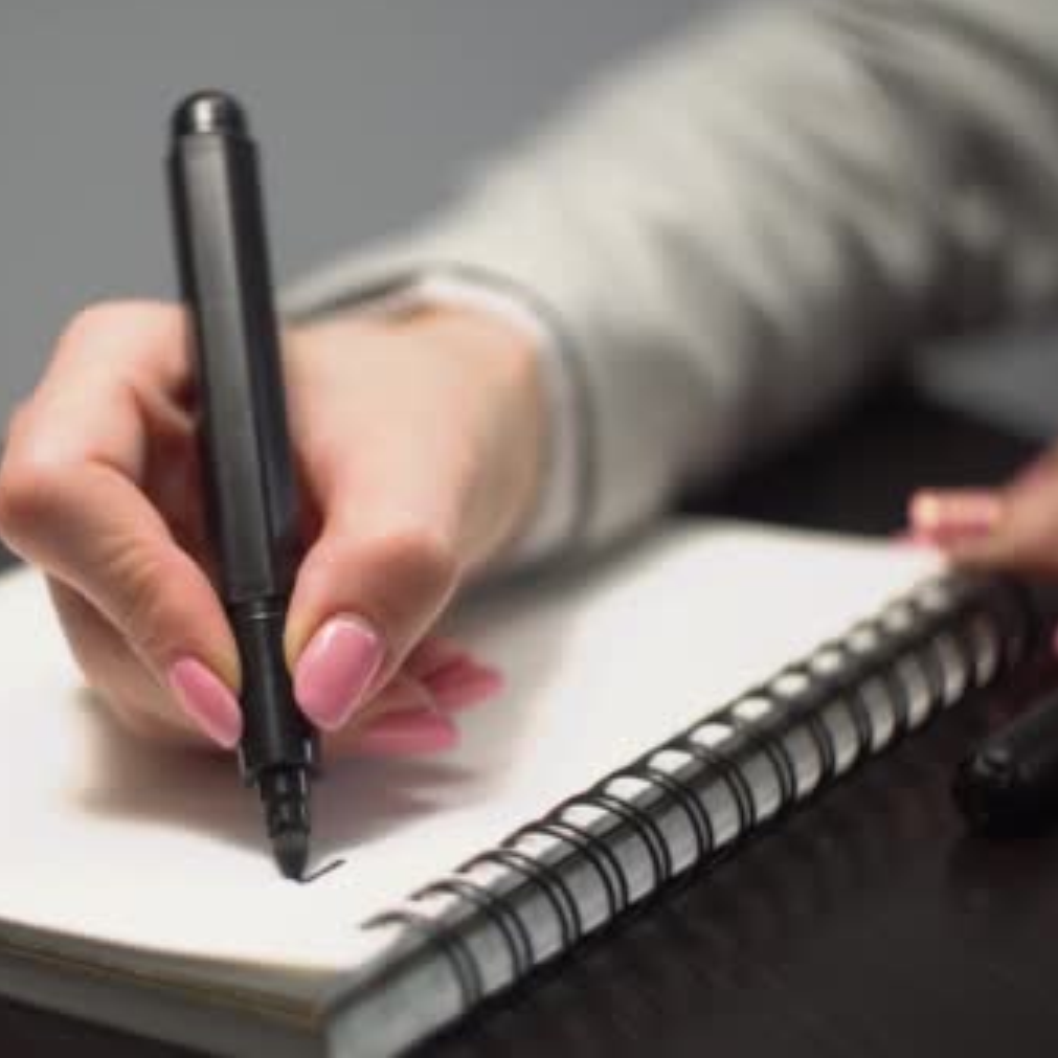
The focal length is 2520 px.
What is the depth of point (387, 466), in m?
0.420
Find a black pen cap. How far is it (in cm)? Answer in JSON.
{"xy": [1047, 755], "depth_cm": 40.4}
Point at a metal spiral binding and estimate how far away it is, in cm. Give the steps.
Pixel: (742, 739)
Endpoints: (415, 952), (1025, 594)
Apparent size = √((1025 − 415)² + (952 − 594)²) = 707 px
Physical size ≈ 11.5 cm
Depth = focal length × physical size ÷ apparent size = 2520 × 11.5 ÷ 707 = 41.0 cm
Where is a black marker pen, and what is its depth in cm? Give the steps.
Pixel: (243, 444)
Endpoints: (205, 92), (293, 877)
Apparent size = √((293 − 205)² + (877 − 92)²) = 790 px
Physical size ≈ 12.8 cm
Depth = focal length × physical size ÷ apparent size = 2520 × 12.8 ÷ 790 = 40.8 cm
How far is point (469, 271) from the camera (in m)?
0.539
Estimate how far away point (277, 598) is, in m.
0.392
